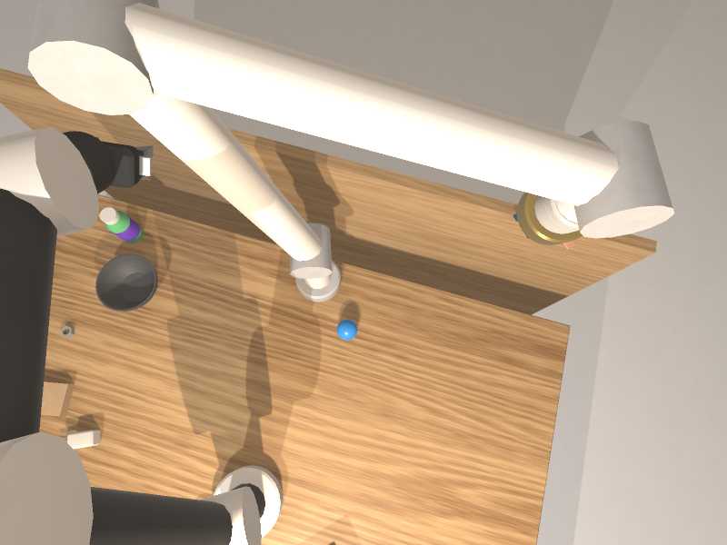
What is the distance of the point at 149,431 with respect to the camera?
2.670ft

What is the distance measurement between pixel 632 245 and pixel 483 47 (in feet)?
5.55

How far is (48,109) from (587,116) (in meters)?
1.97

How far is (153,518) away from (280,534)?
46.6 cm

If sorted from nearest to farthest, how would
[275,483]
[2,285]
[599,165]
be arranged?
[2,285] → [599,165] → [275,483]

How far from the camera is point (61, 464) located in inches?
10.20

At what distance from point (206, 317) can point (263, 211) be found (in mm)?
443

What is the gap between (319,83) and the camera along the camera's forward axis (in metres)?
0.29

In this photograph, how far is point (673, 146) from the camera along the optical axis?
6.274ft

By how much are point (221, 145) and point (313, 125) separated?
0.13m

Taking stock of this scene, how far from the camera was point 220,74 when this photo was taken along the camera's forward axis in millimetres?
284

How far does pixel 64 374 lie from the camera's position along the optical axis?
840 mm

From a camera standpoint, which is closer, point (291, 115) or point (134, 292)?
point (291, 115)

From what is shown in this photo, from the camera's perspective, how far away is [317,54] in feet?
6.62

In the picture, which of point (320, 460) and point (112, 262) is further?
point (112, 262)

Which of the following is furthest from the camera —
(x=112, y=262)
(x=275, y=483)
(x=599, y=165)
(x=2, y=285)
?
(x=112, y=262)

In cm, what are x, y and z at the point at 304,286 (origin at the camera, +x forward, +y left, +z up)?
(86.0, 11.4, -2.7)

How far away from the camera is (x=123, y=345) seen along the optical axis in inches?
33.74

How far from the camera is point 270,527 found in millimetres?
743

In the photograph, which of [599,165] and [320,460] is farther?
[320,460]

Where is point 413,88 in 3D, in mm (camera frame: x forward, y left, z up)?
(315, -35, 131)

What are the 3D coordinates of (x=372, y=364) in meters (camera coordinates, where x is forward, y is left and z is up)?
(0.854, -0.017, -0.178)

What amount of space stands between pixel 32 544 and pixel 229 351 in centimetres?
64.0
